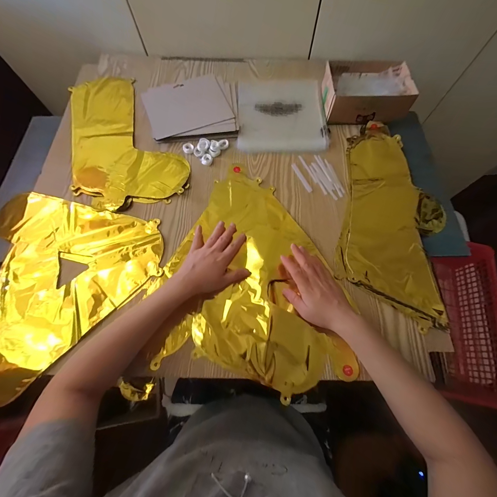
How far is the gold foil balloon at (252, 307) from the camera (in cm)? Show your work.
Opposite edges: (239, 166), (239, 375)
True span: about 39.4 cm
Span in the image = 375 - 166 = 209 px
Focal length: about 230 px
Distance from the camera = focal length * true span / span in the image = 230 * 39.4 / 209 = 43.4 cm
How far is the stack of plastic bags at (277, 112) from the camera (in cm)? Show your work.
Opposite edges: (238, 117), (324, 117)
True span: about 21.2 cm
Span in the image = 324 - 238 = 86 px
Distance from the camera = focal length * true span / span in the image = 230 * 21.2 / 86 = 56.7 cm
